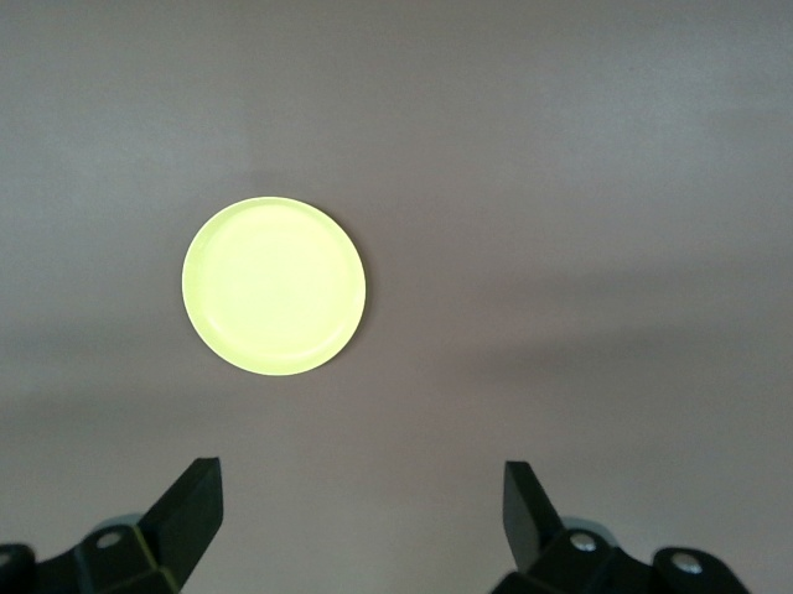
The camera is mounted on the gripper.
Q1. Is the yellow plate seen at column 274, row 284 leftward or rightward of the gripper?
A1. For the yellow plate seen at column 274, row 284, it's left.

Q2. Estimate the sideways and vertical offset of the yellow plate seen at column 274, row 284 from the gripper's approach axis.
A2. The gripper should go 11.6 cm left and 3.6 cm up.

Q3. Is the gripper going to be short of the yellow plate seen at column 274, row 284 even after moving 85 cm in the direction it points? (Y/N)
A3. N

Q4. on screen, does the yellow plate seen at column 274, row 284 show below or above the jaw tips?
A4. In the picture, the yellow plate seen at column 274, row 284 is above the jaw tips.

